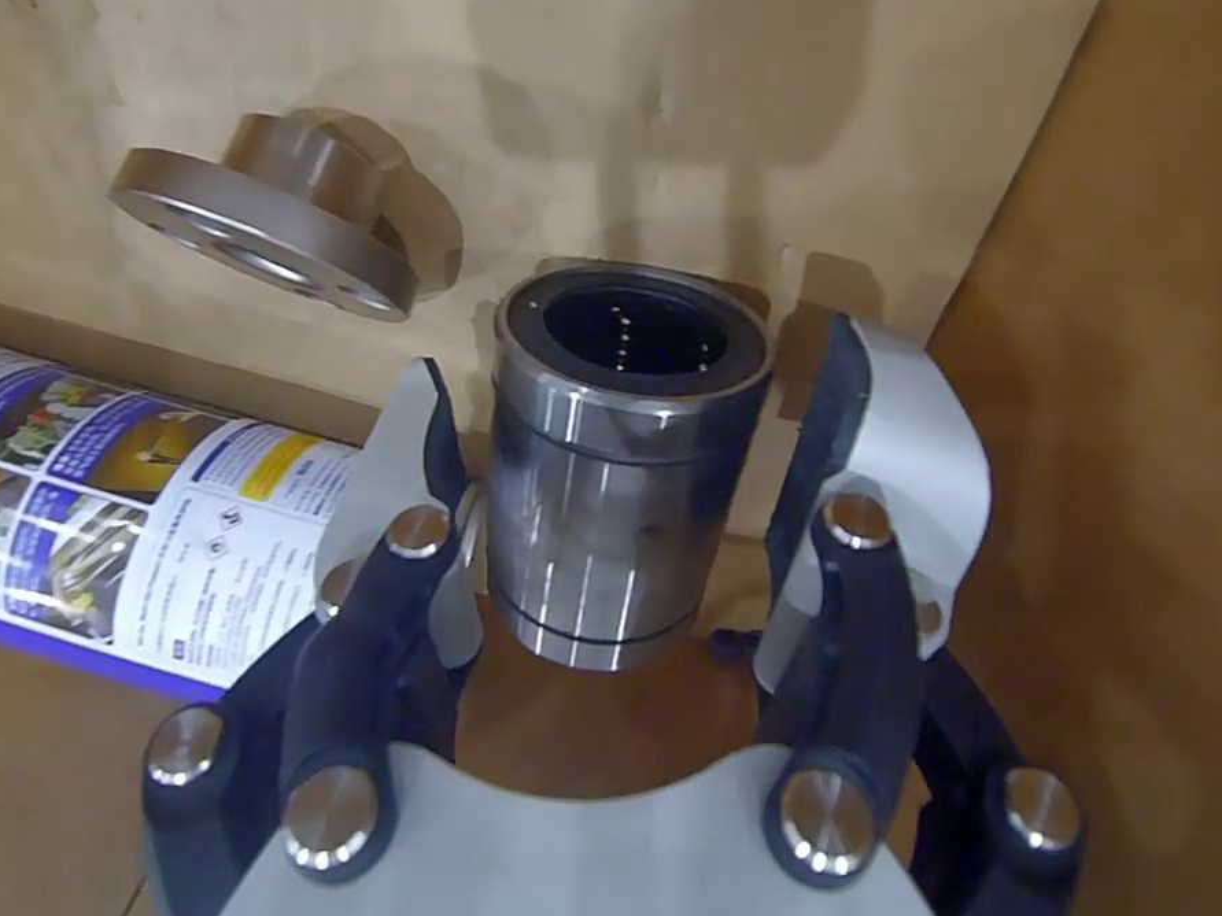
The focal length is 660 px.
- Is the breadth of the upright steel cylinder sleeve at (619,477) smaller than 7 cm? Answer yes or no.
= yes
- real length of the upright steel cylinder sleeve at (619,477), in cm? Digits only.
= 7.9
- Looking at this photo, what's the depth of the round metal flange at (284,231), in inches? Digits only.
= 4.3
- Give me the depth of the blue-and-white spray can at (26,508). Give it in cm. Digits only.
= 12.5
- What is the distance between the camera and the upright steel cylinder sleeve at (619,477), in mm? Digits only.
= 106
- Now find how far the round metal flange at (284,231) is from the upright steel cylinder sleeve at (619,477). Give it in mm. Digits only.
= 69
